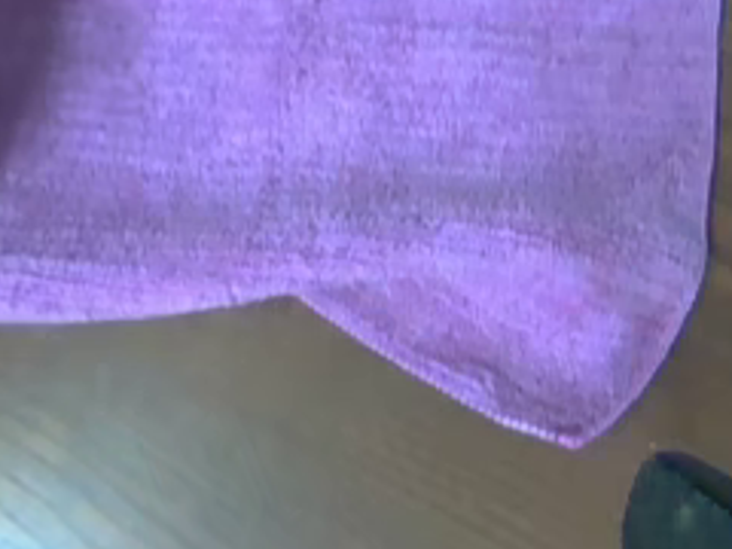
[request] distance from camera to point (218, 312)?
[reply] Point (218, 312) sits about 348mm away.
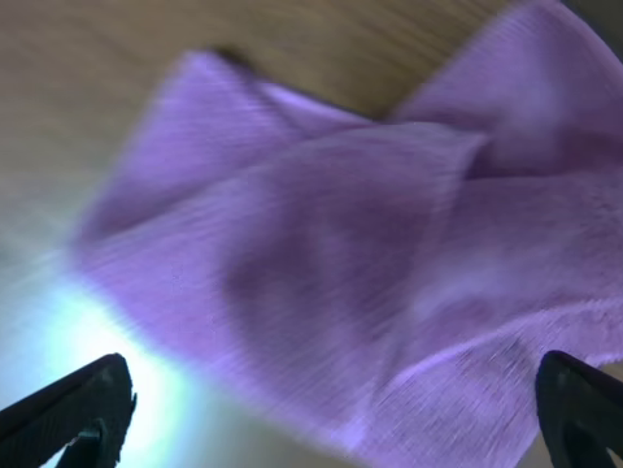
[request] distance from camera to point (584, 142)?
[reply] Point (584, 142) sits about 162mm away.
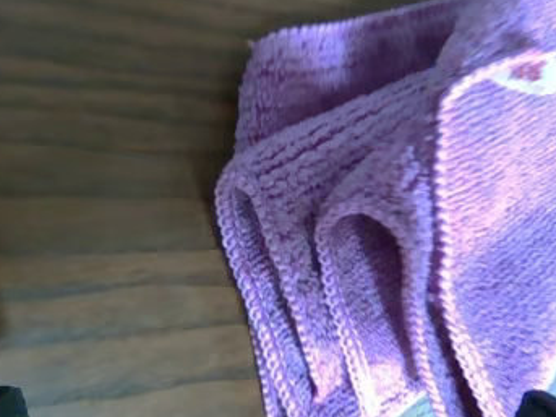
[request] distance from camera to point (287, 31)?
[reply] Point (287, 31) sits about 143mm away.
